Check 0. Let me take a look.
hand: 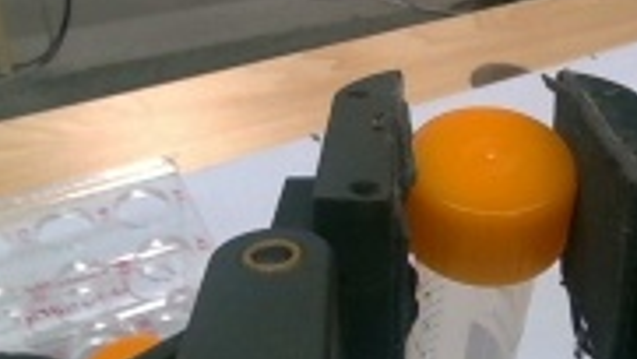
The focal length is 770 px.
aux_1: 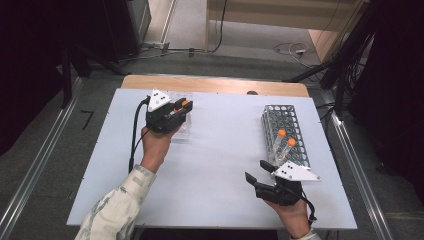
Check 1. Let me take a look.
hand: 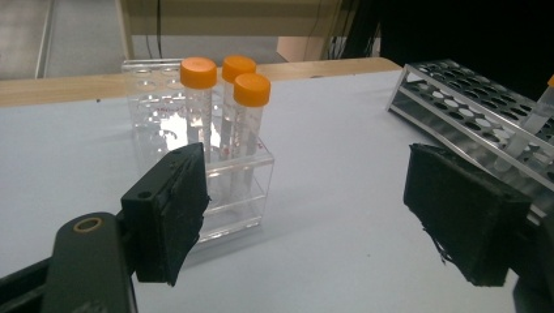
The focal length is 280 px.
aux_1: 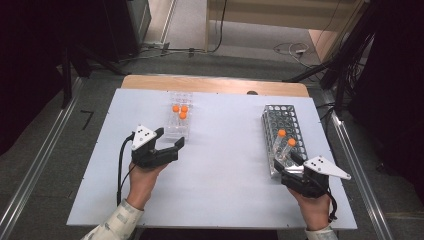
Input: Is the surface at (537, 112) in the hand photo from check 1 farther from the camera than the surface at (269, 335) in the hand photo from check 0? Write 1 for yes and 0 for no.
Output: 1
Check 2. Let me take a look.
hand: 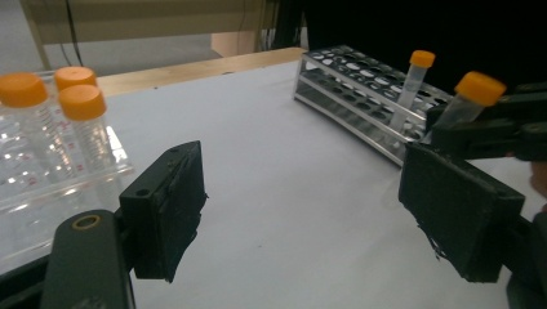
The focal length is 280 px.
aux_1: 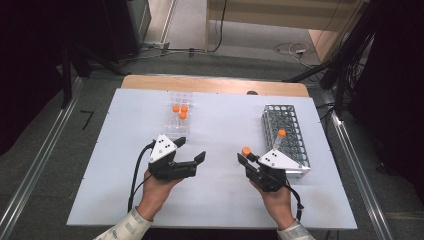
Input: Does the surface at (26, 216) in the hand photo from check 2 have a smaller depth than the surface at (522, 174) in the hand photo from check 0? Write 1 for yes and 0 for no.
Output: 0
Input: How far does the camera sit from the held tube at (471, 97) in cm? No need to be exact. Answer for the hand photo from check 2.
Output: Approx. 15 centimetres.
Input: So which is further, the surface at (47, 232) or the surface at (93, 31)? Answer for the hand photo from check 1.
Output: The surface at (93, 31).
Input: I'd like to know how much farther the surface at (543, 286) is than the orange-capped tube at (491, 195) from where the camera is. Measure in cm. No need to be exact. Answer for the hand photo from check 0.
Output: Approx. 24 centimetres.
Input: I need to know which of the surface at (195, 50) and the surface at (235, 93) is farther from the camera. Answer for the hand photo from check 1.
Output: The surface at (195, 50).
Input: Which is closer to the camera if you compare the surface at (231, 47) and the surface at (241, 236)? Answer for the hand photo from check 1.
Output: The surface at (241, 236).
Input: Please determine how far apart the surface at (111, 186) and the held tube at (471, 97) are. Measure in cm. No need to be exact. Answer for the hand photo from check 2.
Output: Approx. 23 centimetres.
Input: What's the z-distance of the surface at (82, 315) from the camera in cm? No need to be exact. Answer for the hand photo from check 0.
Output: Approx. 23 centimetres.
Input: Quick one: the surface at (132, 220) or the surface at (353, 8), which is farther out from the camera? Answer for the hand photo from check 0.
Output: The surface at (353, 8).
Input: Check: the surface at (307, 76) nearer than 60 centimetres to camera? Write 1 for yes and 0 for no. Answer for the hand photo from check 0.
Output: 1
